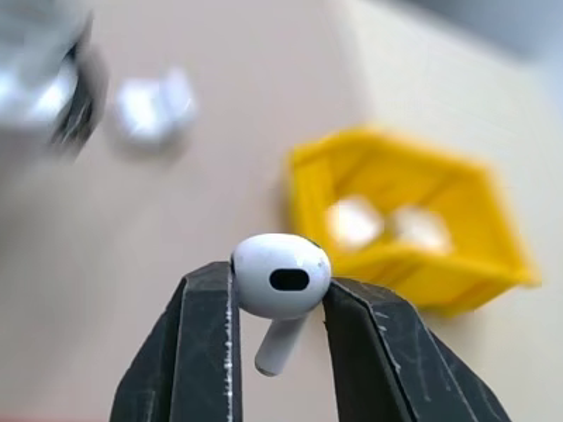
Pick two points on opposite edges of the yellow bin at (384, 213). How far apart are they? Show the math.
Real size: about 19.1 cm
Opposite edges: (290, 181), (531, 263)
Size in the image = sqrt((531 - 290)^2 + (263 - 181)^2) = 255 px
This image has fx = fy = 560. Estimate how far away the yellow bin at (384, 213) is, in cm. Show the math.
Depth = focal length * real size / size in the image = 560 * 19.1 / 255 = 41.9 cm
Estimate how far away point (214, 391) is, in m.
0.061
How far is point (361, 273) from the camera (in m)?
0.361
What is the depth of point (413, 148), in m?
0.425
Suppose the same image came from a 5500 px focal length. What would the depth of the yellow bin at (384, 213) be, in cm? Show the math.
Depth = focal length * real size / size in the image = 5500 * 19.1 / 255 = 412.0 cm
